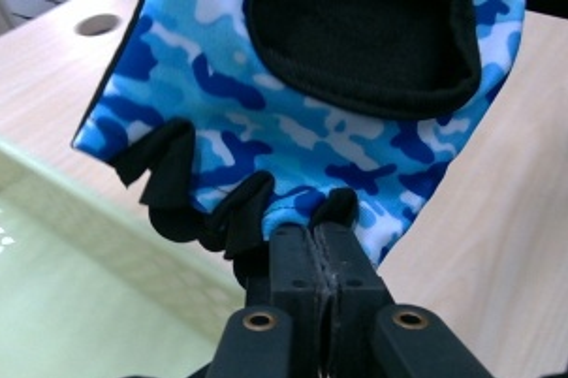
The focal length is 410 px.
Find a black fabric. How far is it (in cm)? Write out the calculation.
Position in the image: (380, 55)
Edge pixels: (264, 60), (478, 60)
Size in pixels = 478 − 264 = 214 px
Physical size ≈ 6.3 cm
Distance = focal length × physical size / size in pixels = 410 × 6.3 / 214 = 12.1 cm
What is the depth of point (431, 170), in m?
0.133
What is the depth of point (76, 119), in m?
0.349
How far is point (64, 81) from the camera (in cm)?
38.5
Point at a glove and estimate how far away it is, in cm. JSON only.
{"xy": [294, 108], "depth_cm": 11.8}
